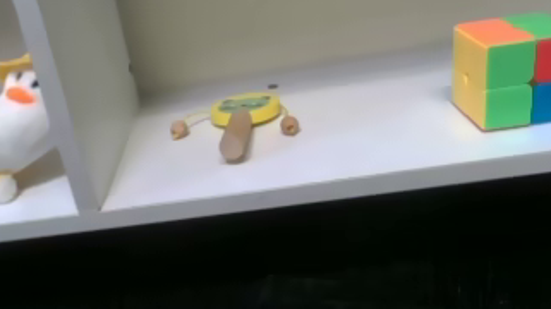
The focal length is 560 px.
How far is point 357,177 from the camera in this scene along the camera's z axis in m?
0.313

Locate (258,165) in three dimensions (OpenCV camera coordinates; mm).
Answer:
(-11, 7, 337)

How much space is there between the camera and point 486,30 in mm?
352

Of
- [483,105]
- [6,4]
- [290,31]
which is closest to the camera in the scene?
[483,105]

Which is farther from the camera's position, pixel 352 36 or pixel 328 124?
pixel 352 36

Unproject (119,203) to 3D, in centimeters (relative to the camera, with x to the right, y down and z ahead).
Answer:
(-8.9, 2.8, 31.0)

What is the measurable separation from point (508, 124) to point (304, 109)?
0.431 feet

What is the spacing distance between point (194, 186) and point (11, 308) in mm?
178

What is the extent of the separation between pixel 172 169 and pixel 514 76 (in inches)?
7.83

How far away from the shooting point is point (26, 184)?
1.121ft

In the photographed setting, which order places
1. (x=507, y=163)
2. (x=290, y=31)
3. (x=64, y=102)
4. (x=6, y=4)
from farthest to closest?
(x=290, y=31) > (x=6, y=4) > (x=507, y=163) > (x=64, y=102)

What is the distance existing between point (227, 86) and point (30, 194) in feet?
0.664

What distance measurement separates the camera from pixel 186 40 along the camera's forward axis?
478mm

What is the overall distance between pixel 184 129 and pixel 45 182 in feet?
0.336

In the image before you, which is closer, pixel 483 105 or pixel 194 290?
pixel 483 105

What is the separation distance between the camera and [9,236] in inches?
12.20

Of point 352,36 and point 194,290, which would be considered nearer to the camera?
point 194,290

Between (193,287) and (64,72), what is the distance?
174 millimetres

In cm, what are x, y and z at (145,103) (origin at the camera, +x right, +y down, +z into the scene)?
(-11.0, -4.3, 46.3)

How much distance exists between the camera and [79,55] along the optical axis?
1.026 ft

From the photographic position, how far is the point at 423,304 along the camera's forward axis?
13.67 inches

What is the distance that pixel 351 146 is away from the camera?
0.349 metres

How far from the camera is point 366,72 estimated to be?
1.536ft
